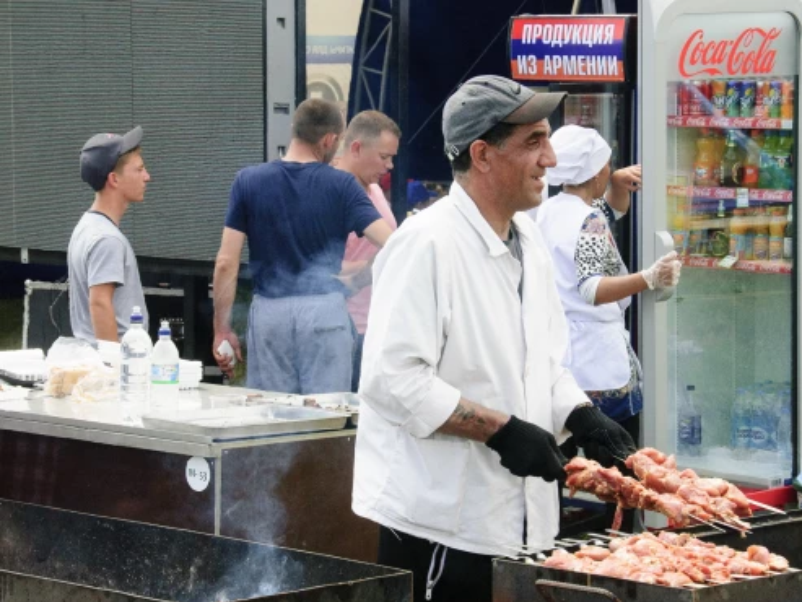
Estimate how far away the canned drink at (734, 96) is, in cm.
1475.8
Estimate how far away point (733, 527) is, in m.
8.66
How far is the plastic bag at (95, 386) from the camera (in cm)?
1186.5
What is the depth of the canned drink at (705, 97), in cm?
1459.0
